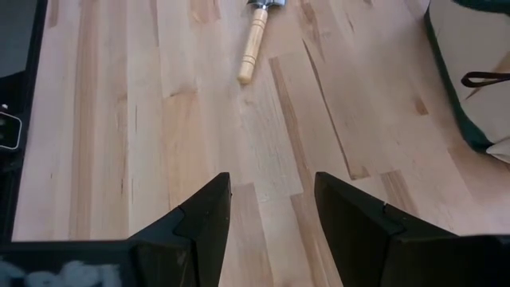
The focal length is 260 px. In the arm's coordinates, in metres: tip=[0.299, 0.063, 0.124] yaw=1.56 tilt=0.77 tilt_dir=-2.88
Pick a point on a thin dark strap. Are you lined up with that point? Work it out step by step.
Thin dark strap: at (496, 76)
Going straight down, the gripper lands at: (303, 216)
Offset right in the picture ~ 0.144 m
Offset up in the picture ~ 0.087 m
Picture right, in the arm's axes = (cos(yaw), sin(yaw)) = (cos(1.56), sin(1.56)) = (0.011, 1.000)
Picture up, in the arm's axes = (-sin(yaw), cos(yaw)) = (-1.000, 0.011)
Move = offset right * picture right + offset up * picture up = 0.144 * (0.011, 1.000) + 0.087 * (-1.000, 0.011) = (-0.085, 0.145) m
Goal = tip + move = (0.299, 0.063) + (-0.085, 0.145) = (0.214, 0.208) m
Distance to move = sqrt((-0.085)**2 + 0.145**2) = 0.168 m
Lined up (within 0.02 m)? 0.168 >= 0.02, so no
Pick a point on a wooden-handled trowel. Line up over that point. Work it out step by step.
Wooden-handled trowel: at (250, 52)
Going straight down, the gripper lands at: (303, 216)
Offset right in the picture ~ -0.045 m
Offset up in the picture ~ 0.173 m
Picture right, in the arm's axes = (cos(yaw), sin(yaw)) = (cos(1.56), sin(1.56)) = (0.011, 1.000)
Picture up, in the arm's axes = (-sin(yaw), cos(yaw)) = (-1.000, 0.011)
Move = offset right * picture right + offset up * picture up = -0.045 * (0.011, 1.000) + 0.173 * (-1.000, 0.011) = (-0.173, -0.043) m
Goal = tip + move = (0.299, 0.063) + (-0.173, -0.043) = (0.126, 0.020) m
Distance to move = sqrt((-0.173)**2 + (-0.043)**2) = 0.178 m
Lined up before the move (within 0.02 m)? 0.178 >= 0.02, so no
